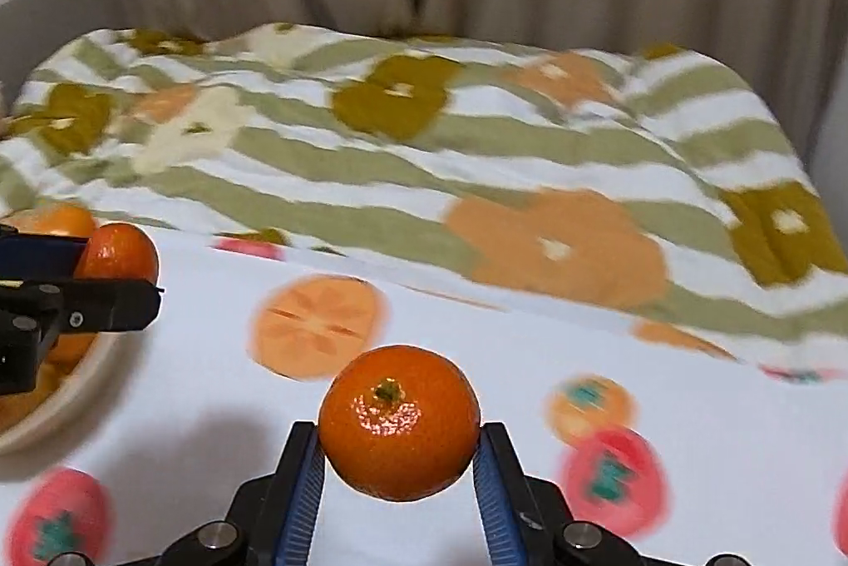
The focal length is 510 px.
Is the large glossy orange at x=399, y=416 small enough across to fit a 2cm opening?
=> No
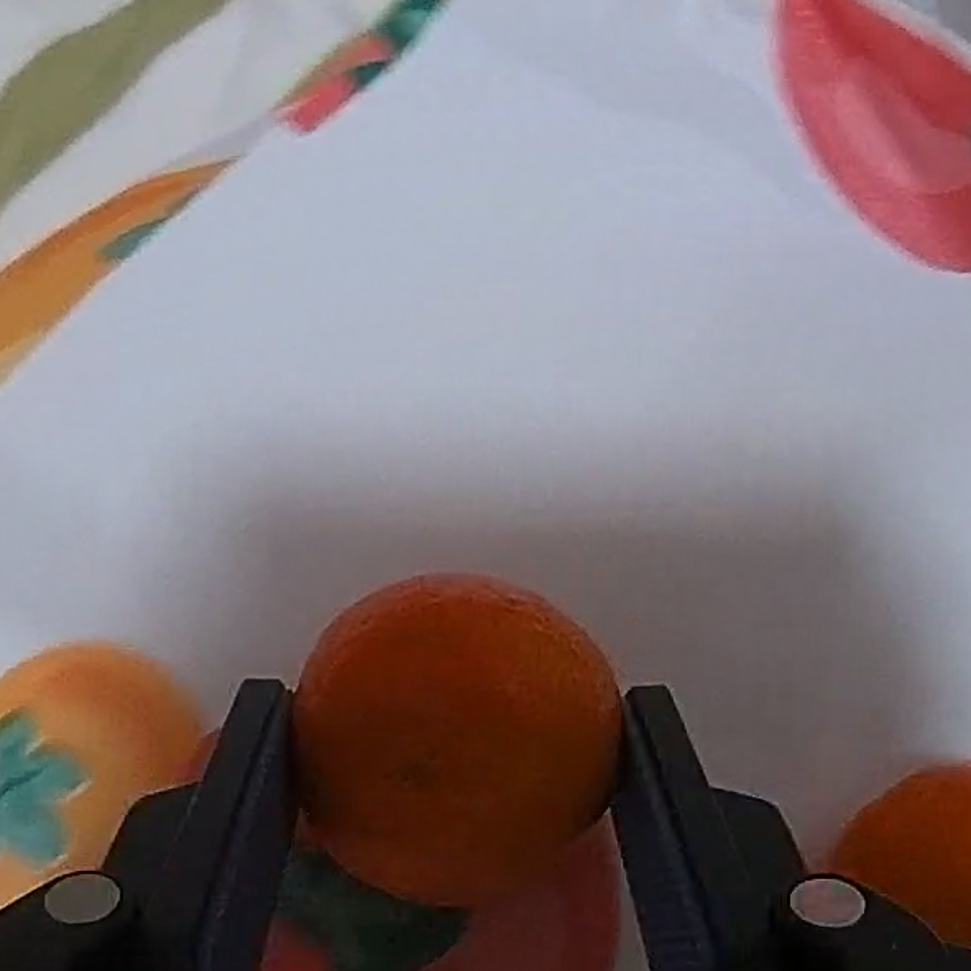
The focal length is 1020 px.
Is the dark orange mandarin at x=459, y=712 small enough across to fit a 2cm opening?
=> No
